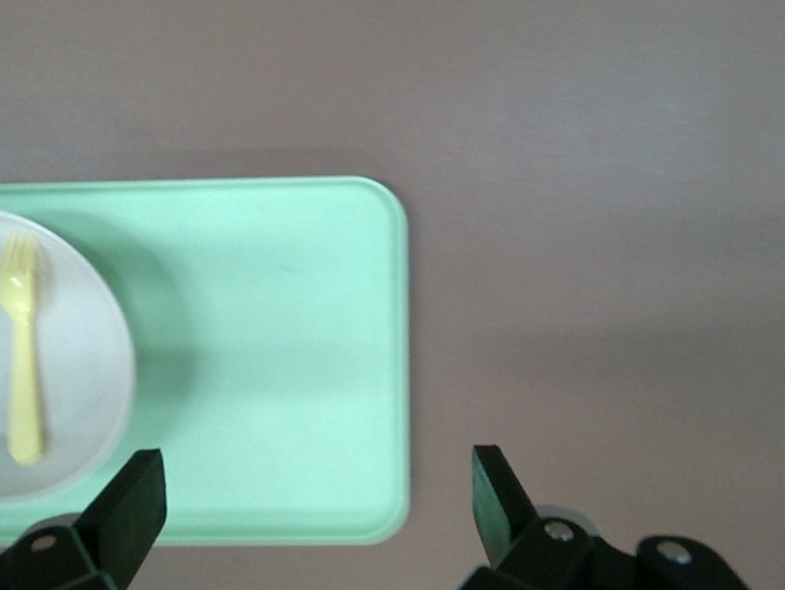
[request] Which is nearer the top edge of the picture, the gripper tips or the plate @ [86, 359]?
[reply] The plate @ [86, 359]
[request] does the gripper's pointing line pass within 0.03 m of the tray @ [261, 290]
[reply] No
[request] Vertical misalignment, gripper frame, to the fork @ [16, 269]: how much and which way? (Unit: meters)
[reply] 0.034 m up
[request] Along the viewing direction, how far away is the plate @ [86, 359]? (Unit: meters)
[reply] ~0.374 m
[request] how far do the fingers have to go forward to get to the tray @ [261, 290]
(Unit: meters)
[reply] ~0.210 m
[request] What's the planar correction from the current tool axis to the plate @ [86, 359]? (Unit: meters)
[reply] 0.179 m to the left; 0.031 m down
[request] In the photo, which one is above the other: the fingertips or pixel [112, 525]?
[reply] The fingertips
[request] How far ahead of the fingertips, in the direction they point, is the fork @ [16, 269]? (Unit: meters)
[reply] ~0.200 m
